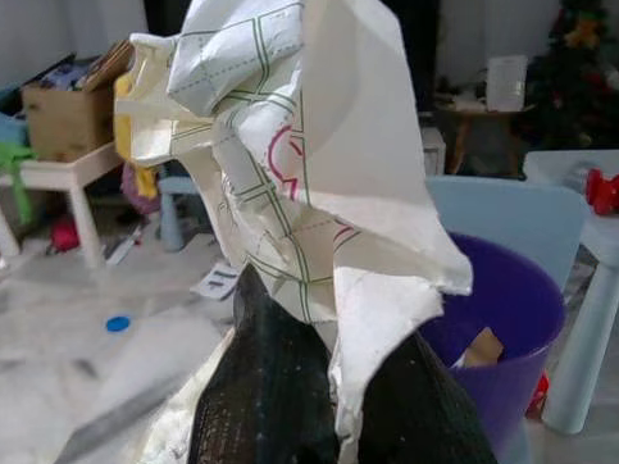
- Please tell me the depth of the surface at x=228, y=186 as seen from the camera.
(1) 1.2 inches (2) 2.9 inches (3) 1.9 inches (4) 4.3 inches
- 2
- the camera and the surface at x=247, y=222 less than 6 inches apart?
(1) No (2) Yes
- 2
- Which of the crumpled white printed paper seen at x=297, y=144 and the surface at x=148, y=66 is at the greater distance from the camera?
(1) the crumpled white printed paper seen at x=297, y=144 (2) the surface at x=148, y=66
- 2
- From the camera, how far is the surface at x=299, y=298?
(1) 12.5 inches (2) 5.9 inches (3) 2.7 inches
- 3
- I'm wondering how far the surface at x=228, y=186 is from the crumpled white printed paper seen at x=297, y=144.
- 0.5 inches.
- How far is the surface at x=446, y=382 located from the surface at x=247, y=222?
(1) 0.6 inches (2) 1.3 inches
- 2
- Am I right that the surface at x=177, y=146 is closer to the camera than the surface at x=292, y=259, or not?
(1) Yes (2) No
- 2
- So how far is the surface at x=292, y=259 from the surface at x=148, y=66?
(1) 2.0 inches (2) 1.0 inches
- 1
